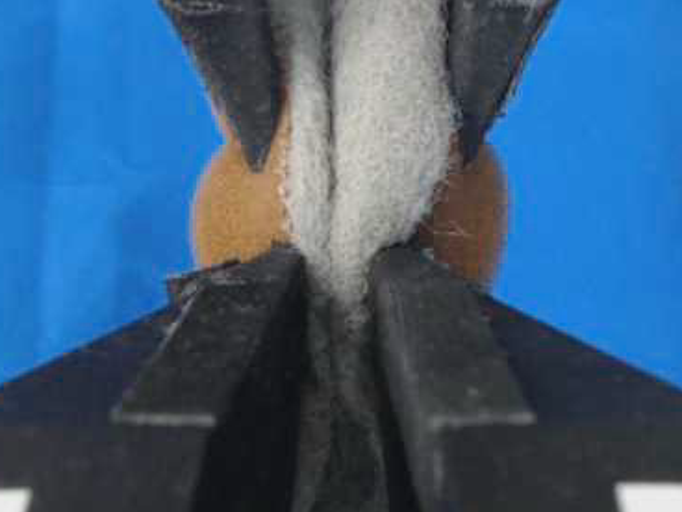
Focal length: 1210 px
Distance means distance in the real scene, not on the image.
Point column 623, row 399 and point column 636, row 344 are 23.1 cm apart.
A straight line from point column 162, row 212 to point column 343, row 188 would be 18.4 cm long.
The camera depth at point column 145, row 167 is 33.7 cm.
From the viewpoint of this photo, point column 636, row 344 is 31.0 cm away.
The camera depth at point column 534, row 379 is 9.1 cm.
From the viewpoint of this photo, point column 162, row 212 is 33.1 cm away.
A string stretched from point column 534, row 379 to point column 145, row 167 would measure 25.8 cm.
Between point column 102, row 312 and point column 343, row 188, the greater distance from the camera belongs to point column 102, row 312.
